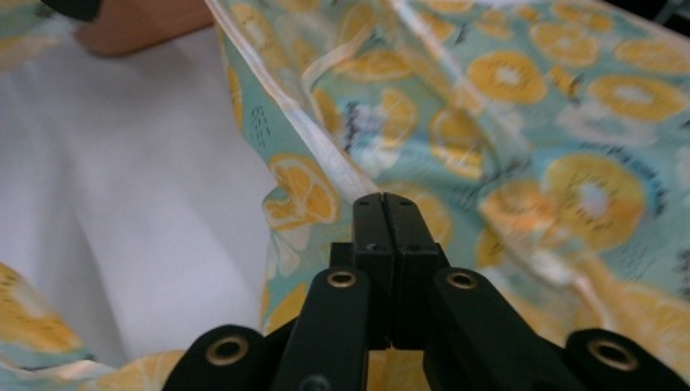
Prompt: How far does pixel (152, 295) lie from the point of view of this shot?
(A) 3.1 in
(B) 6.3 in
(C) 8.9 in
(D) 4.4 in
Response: B

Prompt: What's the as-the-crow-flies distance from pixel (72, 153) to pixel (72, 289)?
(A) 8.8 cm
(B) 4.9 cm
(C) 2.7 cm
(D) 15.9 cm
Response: A

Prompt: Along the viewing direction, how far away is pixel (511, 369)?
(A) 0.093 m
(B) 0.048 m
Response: B

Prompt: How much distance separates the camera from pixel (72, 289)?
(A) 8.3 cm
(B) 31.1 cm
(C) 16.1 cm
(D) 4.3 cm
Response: C

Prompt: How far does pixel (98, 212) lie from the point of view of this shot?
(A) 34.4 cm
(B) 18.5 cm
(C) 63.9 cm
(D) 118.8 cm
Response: B

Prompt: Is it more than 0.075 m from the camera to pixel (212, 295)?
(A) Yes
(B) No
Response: A

